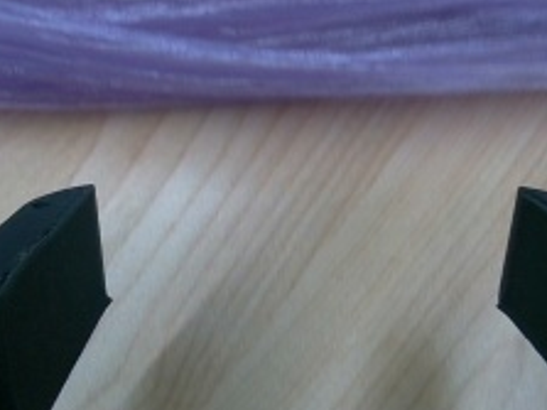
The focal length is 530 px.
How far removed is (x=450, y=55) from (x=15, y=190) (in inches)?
4.85

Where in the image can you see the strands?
[258, 15]

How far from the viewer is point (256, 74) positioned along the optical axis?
0.479 feet

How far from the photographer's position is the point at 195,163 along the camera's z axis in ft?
0.469

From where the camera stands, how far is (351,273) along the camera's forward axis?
0.422 ft

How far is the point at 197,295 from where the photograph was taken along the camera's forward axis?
12.5cm

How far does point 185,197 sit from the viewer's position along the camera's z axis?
13.8 centimetres

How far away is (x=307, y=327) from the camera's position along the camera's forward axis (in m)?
0.122

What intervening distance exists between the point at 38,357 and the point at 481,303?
0.319 feet

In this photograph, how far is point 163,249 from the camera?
13.1 cm

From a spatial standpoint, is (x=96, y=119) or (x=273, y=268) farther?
(x=96, y=119)

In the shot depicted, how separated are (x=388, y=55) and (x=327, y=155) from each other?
3.3 cm

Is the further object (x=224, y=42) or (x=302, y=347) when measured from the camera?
(x=224, y=42)

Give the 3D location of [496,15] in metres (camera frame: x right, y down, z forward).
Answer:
(0.061, -0.052, 0.148)

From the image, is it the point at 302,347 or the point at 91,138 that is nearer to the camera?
the point at 302,347

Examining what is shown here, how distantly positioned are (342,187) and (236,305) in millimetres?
42

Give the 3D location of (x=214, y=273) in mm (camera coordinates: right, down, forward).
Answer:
(-14, 17, 128)

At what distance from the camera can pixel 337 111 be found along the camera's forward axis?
152mm
